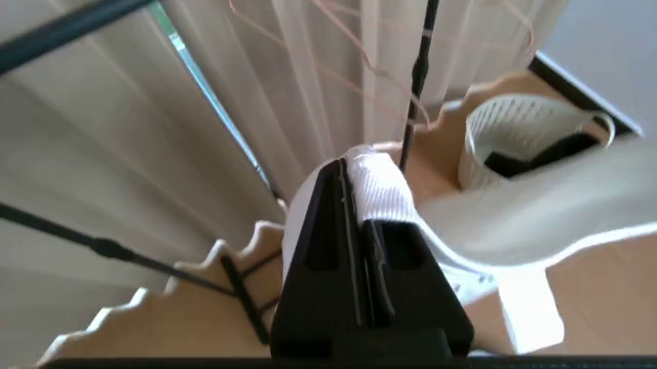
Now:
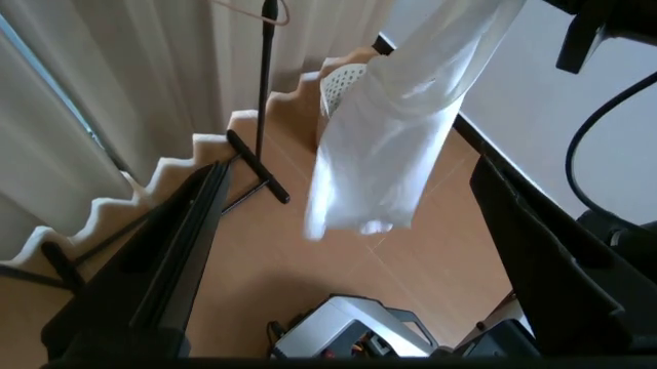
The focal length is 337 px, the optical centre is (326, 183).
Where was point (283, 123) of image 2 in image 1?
[423, 155]
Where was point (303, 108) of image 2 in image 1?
[443, 139]
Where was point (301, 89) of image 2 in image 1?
[441, 119]
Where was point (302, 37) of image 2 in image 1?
[447, 71]
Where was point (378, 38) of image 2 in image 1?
[534, 60]
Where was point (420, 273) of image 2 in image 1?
[584, 335]
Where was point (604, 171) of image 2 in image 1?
out of view
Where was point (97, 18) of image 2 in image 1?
[273, 86]
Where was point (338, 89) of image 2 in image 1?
[484, 120]
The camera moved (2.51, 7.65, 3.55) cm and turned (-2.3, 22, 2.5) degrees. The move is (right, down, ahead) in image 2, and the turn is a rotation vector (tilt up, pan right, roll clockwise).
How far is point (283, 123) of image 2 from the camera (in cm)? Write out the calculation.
Same point in image 1: (423, 155)
Lens distortion: small
Without the rotation = (423, 155) rotated by (2.3, -22, -2.5) degrees = (290, 141)
Parallax in y = 141 - 123 = 18 px
Pixels from centre = 141 - 183 = -42 px
Depth = (focal length * move down - pixels from centre * move ahead) / parallax = (337 * 7.65 - (-42) * 3.55) / 18 = (2578.05 - (-149.1)) / 18 = 2727.15 / 18 = 151.5 cm
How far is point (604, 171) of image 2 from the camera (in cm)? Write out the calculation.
Same point in image 1: out of view, so can't triangulate
Depth by eye ≈ 136.8 cm
